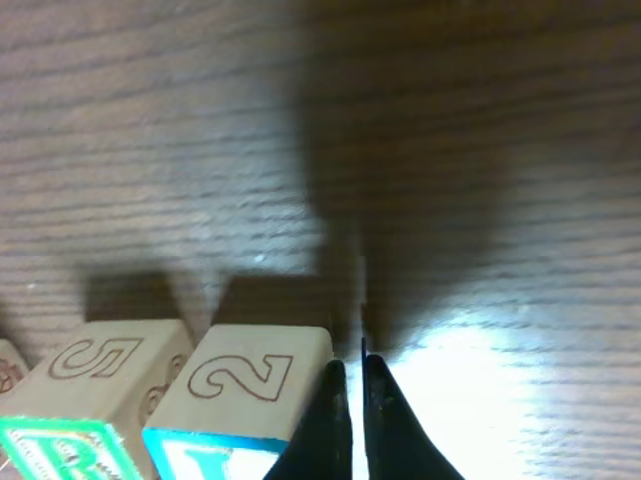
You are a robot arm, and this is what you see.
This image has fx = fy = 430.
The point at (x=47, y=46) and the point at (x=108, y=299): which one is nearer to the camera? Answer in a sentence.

When the point at (x=47, y=46) and the point at (x=108, y=299) are compared by distance to the camera, the closer is the point at (x=47, y=46).

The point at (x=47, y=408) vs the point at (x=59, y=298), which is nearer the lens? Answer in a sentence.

In the comparison between the point at (x=47, y=408) and the point at (x=59, y=298), the closer to the camera is the point at (x=47, y=408).

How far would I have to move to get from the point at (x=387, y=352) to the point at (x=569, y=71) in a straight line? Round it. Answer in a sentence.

The direct distance between the point at (x=387, y=352) and the point at (x=569, y=71) works out to 7 centimetres.

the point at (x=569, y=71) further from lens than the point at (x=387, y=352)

no

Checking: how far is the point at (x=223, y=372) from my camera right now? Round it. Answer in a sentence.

The point at (x=223, y=372) lies at roughly 9 centimetres from the camera.

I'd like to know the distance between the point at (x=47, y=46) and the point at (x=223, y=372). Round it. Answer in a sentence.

As the crow flies, the point at (x=47, y=46) to the point at (x=223, y=372) is 7 centimetres.

